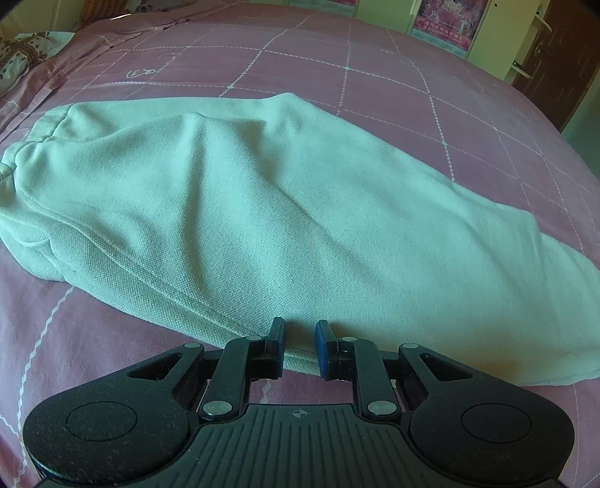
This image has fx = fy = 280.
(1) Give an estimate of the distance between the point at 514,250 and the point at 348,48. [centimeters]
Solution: about 51.2 centimeters
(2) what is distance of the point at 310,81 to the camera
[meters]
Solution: about 0.359 meters
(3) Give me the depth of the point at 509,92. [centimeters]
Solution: about 75.9 centimeters
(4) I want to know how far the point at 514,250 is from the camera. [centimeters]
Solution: about 22.8 centimeters
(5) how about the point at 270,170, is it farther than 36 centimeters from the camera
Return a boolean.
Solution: false
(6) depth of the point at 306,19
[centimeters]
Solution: about 69.6 centimeters
